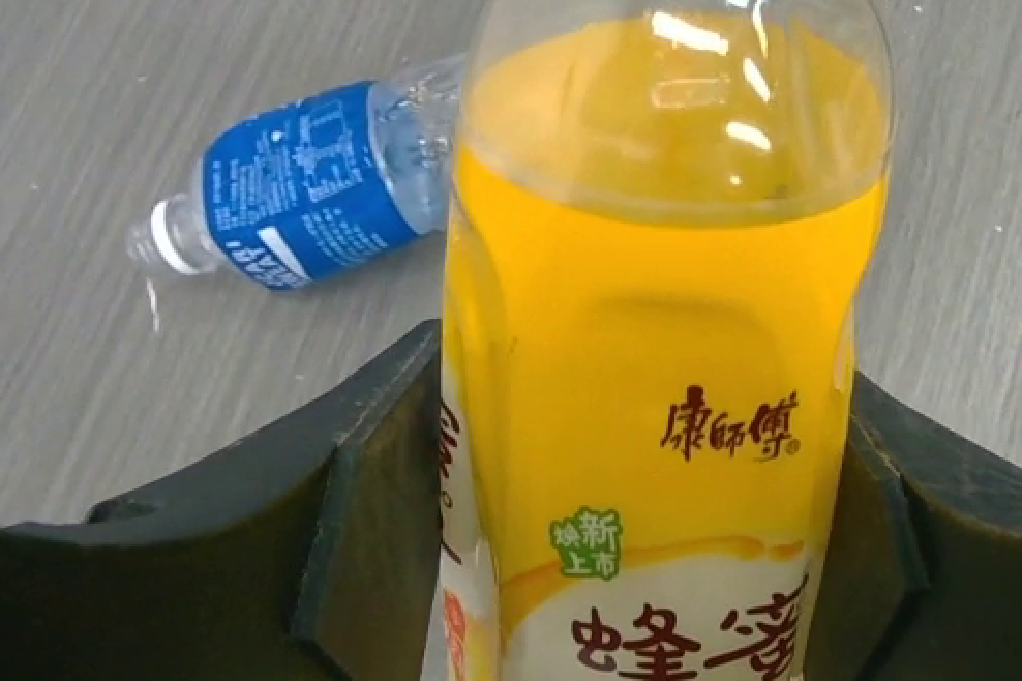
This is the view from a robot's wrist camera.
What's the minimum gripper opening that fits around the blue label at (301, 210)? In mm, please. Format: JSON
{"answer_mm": 65}
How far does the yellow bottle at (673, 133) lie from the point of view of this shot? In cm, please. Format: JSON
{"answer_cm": 7.4}
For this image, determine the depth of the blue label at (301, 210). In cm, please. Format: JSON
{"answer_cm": 31.1}
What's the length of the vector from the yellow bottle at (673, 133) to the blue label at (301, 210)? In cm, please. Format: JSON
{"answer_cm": 26.5}
